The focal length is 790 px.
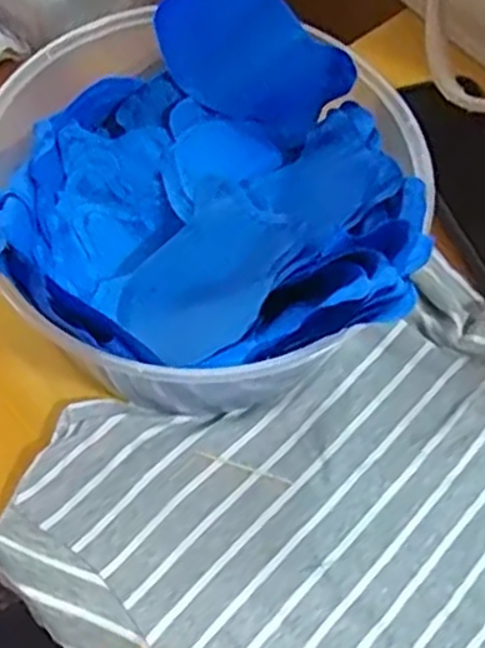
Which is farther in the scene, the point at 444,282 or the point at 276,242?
the point at 444,282

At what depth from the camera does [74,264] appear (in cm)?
41.8

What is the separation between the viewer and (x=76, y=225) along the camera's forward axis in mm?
435

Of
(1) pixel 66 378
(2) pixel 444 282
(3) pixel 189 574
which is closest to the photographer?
(3) pixel 189 574

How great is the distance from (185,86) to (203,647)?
0.310 metres

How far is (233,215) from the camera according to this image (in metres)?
0.436

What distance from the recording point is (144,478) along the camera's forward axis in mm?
419

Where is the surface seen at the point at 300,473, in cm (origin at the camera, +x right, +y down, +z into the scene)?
(3.1, 8.3, 43.1)

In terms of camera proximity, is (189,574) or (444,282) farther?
(444,282)

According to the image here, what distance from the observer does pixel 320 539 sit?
0.414 meters

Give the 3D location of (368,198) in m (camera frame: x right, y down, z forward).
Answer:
(0.065, -0.065, 0.428)

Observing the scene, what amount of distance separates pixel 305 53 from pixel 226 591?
29.4 cm

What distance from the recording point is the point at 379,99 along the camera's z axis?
0.437 meters

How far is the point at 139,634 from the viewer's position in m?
0.381

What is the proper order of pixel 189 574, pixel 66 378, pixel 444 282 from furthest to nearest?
pixel 444 282 > pixel 66 378 > pixel 189 574

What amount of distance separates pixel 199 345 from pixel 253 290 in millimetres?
42

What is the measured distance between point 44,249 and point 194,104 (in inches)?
5.16

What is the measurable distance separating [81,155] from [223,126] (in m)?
0.083

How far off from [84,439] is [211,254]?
12.1cm

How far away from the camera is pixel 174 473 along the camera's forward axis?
42.2cm

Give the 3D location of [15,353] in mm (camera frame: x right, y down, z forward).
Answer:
(-132, 18, 448)

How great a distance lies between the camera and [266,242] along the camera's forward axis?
1.417ft
